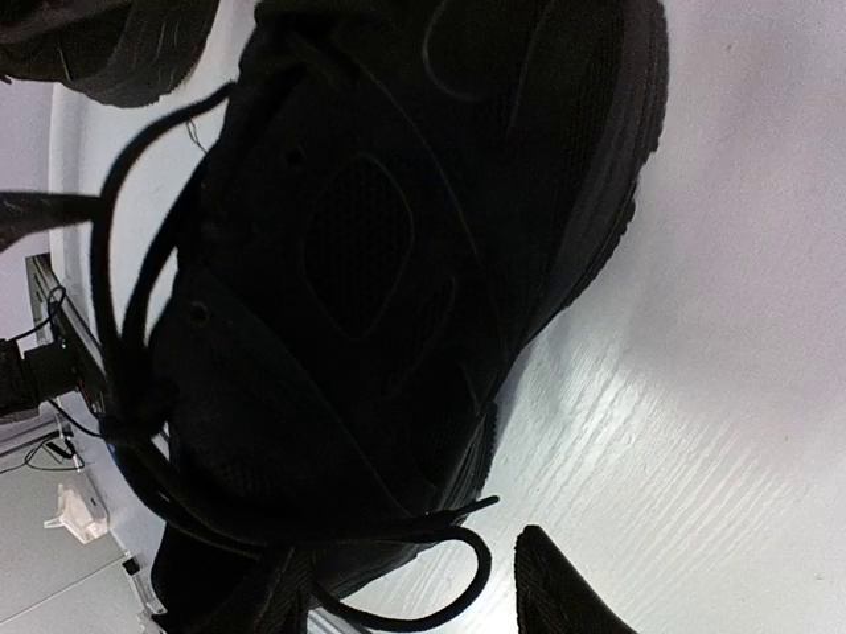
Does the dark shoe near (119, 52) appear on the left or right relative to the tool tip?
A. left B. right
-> A
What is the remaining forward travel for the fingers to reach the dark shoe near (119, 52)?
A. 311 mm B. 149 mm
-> B
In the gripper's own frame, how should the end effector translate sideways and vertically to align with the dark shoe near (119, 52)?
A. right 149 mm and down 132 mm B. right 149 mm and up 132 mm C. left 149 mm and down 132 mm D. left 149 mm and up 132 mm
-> D
